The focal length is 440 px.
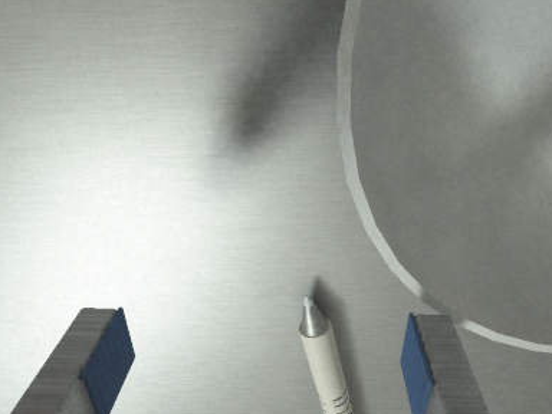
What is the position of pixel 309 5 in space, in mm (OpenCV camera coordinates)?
(11, -59, 133)

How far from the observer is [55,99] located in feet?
0.499

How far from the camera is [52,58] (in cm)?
14.6

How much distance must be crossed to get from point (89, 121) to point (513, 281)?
0.502ft

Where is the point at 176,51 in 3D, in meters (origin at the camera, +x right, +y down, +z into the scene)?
(-0.030, -0.048, 0.142)

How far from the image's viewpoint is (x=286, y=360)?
203 mm

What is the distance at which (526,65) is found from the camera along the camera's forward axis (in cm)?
13.2

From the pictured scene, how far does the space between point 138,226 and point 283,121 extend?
70 mm

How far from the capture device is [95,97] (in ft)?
0.495

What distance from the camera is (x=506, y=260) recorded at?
0.143 m

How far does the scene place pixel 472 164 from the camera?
0.145 meters

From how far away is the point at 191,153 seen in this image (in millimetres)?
158

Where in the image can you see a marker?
(329, 383)
